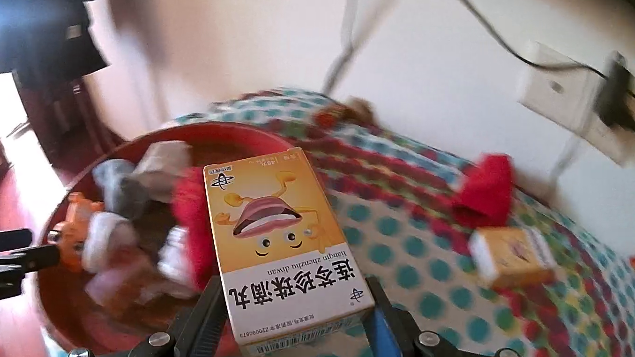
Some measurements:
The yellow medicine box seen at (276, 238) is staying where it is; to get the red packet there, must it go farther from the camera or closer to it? closer
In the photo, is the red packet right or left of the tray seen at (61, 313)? right
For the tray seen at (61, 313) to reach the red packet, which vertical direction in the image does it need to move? up
